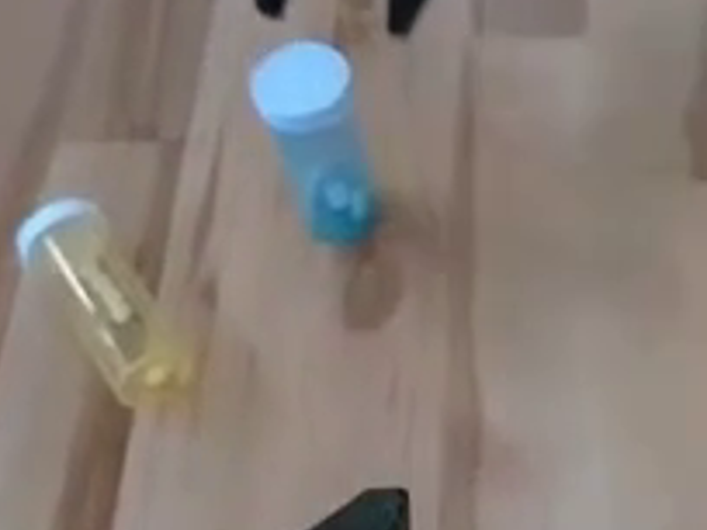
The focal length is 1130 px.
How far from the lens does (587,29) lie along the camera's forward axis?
0.379m

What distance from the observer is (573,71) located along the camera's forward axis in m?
0.369

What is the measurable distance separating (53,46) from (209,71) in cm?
5.8

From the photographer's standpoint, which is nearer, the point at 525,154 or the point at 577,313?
the point at 577,313

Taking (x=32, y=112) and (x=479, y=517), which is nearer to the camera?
(x=479, y=517)

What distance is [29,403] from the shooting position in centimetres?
33.1

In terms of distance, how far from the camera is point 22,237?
33.7cm

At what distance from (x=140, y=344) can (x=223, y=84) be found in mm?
104

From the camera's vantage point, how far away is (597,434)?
0.296 metres

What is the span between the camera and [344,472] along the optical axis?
0.303 metres

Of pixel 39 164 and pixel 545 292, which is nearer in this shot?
pixel 545 292

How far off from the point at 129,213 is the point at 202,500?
103 mm

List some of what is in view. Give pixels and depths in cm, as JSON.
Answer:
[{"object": "blue bottle", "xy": [310, 143], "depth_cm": 31.0}]

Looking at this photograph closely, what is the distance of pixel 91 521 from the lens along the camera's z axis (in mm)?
307

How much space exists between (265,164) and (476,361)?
100mm

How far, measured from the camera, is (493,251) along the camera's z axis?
1.099 ft

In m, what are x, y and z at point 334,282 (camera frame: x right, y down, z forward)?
(-0.005, 0.006, 0.338)

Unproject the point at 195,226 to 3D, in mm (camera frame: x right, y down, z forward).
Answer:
(-47, -11, 358)
